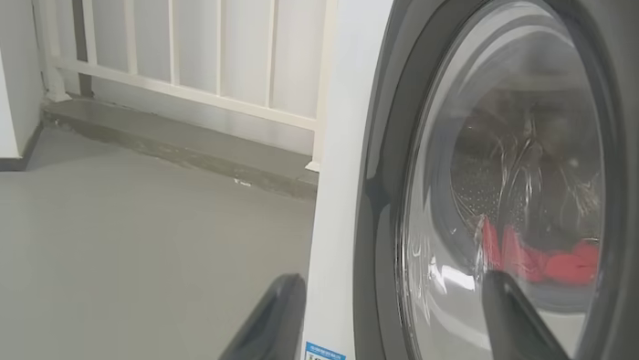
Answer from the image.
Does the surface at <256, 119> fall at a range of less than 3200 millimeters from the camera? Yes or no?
Yes
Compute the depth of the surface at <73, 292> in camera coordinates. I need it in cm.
97.9 centimeters
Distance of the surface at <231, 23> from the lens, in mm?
1533 millimeters
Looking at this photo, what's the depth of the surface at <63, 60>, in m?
1.779 meters
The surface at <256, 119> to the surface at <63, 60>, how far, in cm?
70.6 centimeters
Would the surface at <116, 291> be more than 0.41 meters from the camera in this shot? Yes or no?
Yes
